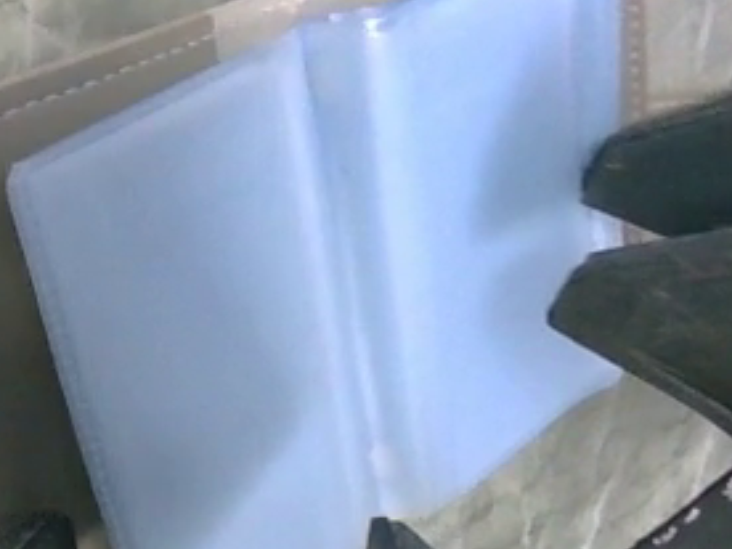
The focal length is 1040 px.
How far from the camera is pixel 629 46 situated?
8.65 inches

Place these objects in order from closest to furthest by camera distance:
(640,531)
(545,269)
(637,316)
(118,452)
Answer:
(118,452), (637,316), (545,269), (640,531)

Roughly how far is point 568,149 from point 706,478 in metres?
0.131

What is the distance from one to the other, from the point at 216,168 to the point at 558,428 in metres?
0.124

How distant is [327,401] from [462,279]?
1.36 inches

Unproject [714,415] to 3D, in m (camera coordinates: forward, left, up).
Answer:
(0.166, -0.054, -0.022)

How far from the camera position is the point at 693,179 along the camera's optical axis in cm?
20.9

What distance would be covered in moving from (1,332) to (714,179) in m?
0.137

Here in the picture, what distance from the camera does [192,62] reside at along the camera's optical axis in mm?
155

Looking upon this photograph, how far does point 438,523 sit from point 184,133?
4.47 inches

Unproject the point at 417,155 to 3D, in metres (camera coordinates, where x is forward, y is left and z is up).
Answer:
(0.178, -0.008, 0.019)

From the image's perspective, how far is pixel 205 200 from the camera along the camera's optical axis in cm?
15.0

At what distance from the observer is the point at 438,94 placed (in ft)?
0.585

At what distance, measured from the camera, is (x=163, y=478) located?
0.150 meters

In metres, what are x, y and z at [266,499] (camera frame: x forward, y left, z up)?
(0.169, 0.016, -0.037)

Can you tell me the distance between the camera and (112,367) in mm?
140

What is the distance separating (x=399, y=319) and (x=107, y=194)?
66 millimetres

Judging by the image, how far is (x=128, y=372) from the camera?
0.467 feet

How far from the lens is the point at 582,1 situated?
20.2 cm

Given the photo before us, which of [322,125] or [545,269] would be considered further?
[545,269]

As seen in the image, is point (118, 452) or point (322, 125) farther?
point (322, 125)

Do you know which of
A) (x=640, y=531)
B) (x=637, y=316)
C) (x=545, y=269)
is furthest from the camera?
(x=640, y=531)
